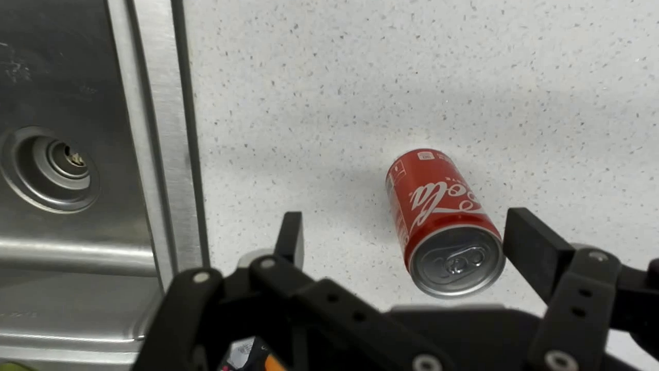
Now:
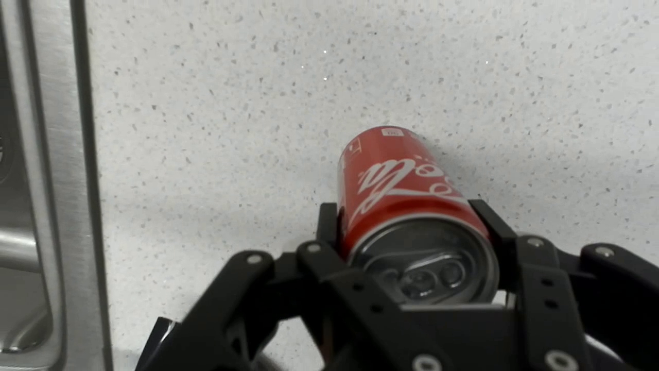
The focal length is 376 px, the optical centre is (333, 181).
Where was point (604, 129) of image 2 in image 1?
[601, 124]
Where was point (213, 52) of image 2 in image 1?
[290, 100]
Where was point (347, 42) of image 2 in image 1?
[395, 81]
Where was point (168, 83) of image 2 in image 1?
[256, 126]
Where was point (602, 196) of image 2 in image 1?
[603, 174]
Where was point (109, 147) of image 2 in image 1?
[211, 178]
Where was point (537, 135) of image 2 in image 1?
[548, 134]
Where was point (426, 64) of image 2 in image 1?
[457, 91]
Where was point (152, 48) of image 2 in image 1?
[243, 102]
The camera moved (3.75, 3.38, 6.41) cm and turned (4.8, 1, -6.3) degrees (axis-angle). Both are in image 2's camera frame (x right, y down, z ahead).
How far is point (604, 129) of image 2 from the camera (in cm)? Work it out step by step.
Same point in image 1: (601, 124)
Lens distortion: small
Without the rotation = (601, 124) rotated by (-4.8, -1, 6.3) degrees = (593, 185)
Shift in y = 185 - 129 = 56 px
Pixels from centre = 185 - 181 = 4 px
Depth = (focal length * move down - pixels from centre * move ahead) / shift = (376 * 3.38 - 4 * 6.41) / 56 = (1270.88 - 25.64) / 56 = 1245.24 / 56 = 22.2 cm
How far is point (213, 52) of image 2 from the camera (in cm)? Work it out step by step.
Same point in image 1: (290, 100)
Lens distortion: small
Without the rotation = (290, 100) rotated by (-4.8, -1, 6.3) degrees = (291, 128)
Shift in x = 291 - 213 = 78 px
Pixels from centre = 291 - 333 = -42 px
Depth = (focal length * move right - pixels from centre * move ahead) / shift = (376 * 3.75 - (-42) * 6.41) / 78 = (1410 - (-269.22)) / 78 = 1679.22 / 78 = 21.5 cm
